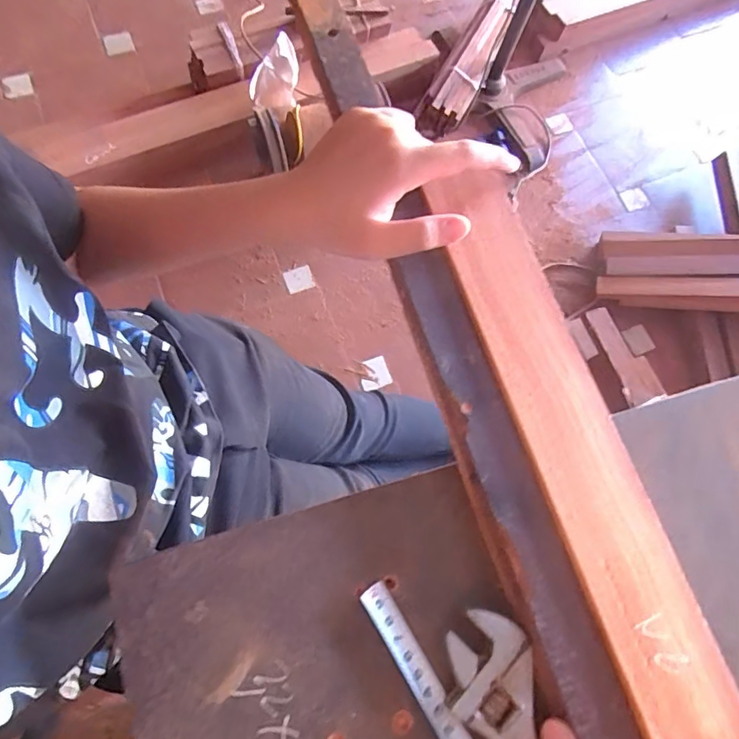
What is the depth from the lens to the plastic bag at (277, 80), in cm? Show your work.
Edge pixels: (283, 31), (278, 118)
Actual span across the line of sight ≈ 22.0 cm
Span in the image = √((283 − 278)² + (118 − 31)²) = 87 px
Focal length ≈ 500 px
Distance = focal length × actual span / span in the image = 500 × 22.0 / 87 = 126.4 cm
